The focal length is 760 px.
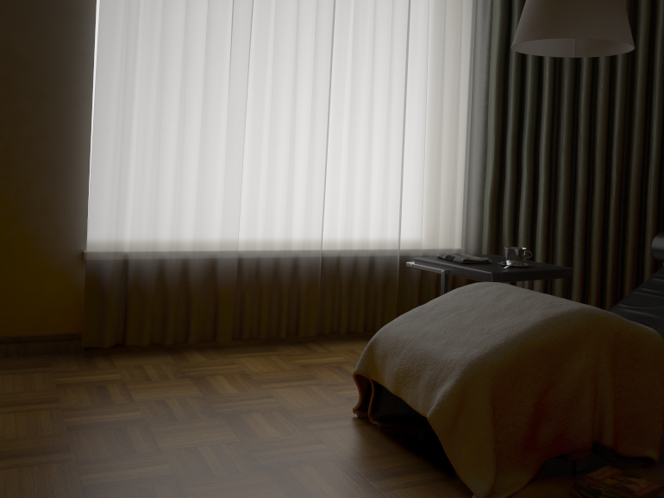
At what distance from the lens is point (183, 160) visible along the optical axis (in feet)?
12.0

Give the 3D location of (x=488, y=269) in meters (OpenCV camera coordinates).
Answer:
(0.66, 0.09, 3.22)

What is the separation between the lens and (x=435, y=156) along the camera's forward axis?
4230 millimetres

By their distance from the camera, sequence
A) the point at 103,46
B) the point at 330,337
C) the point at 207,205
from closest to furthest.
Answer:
the point at 103,46
the point at 207,205
the point at 330,337

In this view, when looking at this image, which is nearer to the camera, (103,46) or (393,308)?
(103,46)

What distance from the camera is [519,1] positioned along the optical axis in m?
4.10

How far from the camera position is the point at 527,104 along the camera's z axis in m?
4.15

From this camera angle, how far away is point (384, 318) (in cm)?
421

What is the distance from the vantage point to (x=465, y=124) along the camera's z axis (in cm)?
431

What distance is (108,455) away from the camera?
8.12 ft

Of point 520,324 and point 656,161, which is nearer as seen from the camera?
point 520,324

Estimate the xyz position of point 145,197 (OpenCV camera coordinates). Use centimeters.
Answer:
(-88, -25, 363)

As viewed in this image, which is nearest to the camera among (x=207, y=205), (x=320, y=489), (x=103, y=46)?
(x=320, y=489)

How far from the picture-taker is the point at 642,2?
3.90 m

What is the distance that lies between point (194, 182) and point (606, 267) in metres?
2.25

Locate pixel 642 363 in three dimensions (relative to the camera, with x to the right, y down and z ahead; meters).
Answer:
(1.02, 0.38, 2.50)

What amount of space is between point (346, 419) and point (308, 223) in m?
1.32

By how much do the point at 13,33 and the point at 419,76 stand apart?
6.73ft

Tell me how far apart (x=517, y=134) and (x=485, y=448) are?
2.39 metres

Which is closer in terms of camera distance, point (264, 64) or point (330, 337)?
point (264, 64)

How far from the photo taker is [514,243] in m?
4.29

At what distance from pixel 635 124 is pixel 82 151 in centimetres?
284

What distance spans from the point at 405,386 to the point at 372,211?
176 cm
